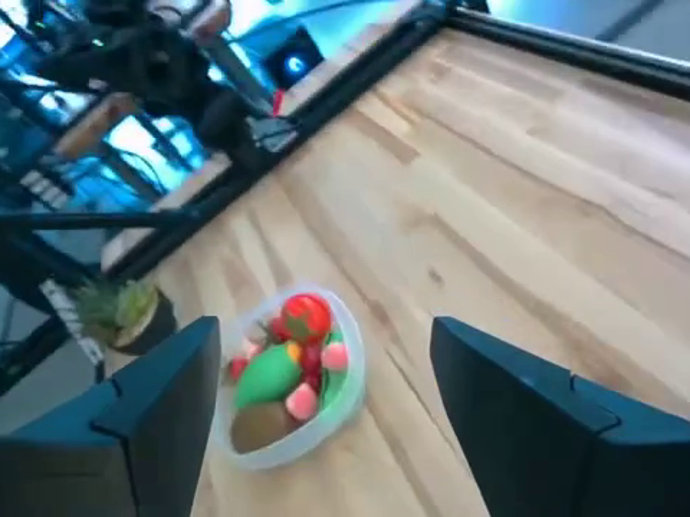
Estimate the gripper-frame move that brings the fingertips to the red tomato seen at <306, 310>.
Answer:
0.001 m to the right, 0.158 m down, 0.319 m forward
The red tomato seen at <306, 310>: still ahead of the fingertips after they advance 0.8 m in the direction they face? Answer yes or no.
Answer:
no
